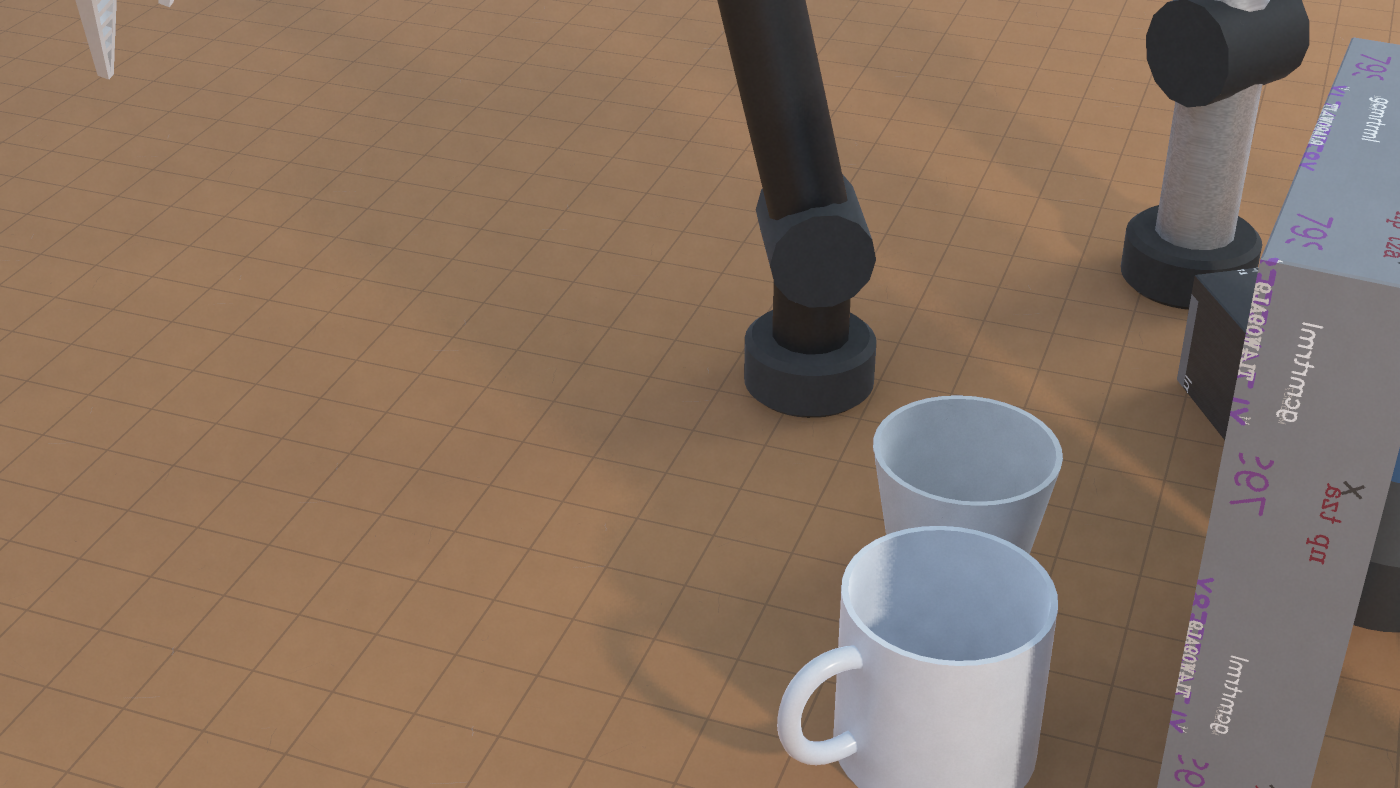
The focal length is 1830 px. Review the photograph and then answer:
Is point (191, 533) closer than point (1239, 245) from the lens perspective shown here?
Yes

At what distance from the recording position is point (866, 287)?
115.7cm

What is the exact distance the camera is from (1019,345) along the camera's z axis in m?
1.100

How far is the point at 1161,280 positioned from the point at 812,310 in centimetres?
25.1

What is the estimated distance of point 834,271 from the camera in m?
0.988

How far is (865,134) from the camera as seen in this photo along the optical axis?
1337 millimetres

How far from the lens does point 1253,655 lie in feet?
2.177

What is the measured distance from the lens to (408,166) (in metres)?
1.296

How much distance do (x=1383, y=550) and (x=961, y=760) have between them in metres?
0.245

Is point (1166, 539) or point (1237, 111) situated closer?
point (1166, 539)

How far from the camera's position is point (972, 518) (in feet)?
2.779

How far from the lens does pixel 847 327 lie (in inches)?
40.66

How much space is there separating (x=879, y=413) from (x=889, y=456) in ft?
0.461

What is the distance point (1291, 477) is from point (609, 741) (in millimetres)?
342

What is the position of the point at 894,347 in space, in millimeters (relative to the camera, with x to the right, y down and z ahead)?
(116, -28, 1098)

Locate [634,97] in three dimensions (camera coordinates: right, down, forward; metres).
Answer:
(-0.050, -0.225, 1.390)

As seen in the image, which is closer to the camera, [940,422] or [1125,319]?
[940,422]
